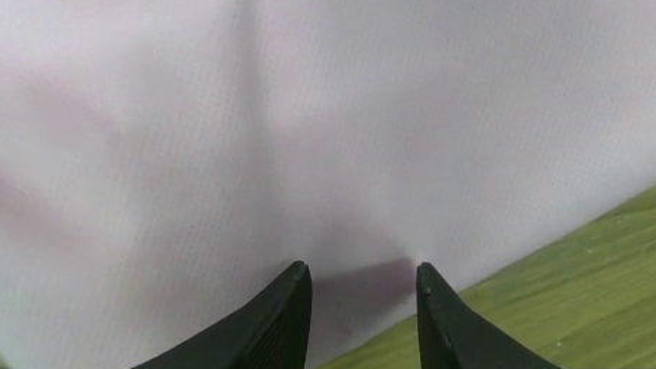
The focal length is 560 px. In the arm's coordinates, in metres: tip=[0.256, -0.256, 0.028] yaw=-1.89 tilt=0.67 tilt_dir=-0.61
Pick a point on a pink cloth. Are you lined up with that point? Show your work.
Pink cloth: at (210, 70)
Where the gripper would land if lowered vertically: (352, 260)
Gap right in the image: about -0.035 m
Gap up in the image: about 0.054 m
Image right, in the arm's axes = (cos(yaw), sin(yaw)) = (cos(-1.89), sin(-1.89)) = (-0.314, -0.949)
Image up, in the arm's axes = (-sin(yaw), cos(yaw)) = (0.949, -0.314)
Move = gap right * image right + gap up * image up = -0.035 * (-0.314, -0.949) + 0.054 * (0.949, -0.314) = (0.062, 0.016) m
New position = tip + move = (0.256, -0.256) + (0.062, 0.016) = (0.318, -0.240) m
Distance to move = sqrt(0.062^2 + 0.016^2) = 0.064 m
Lined up (within 0.02 m)? 0.064 >= 0.02, so no
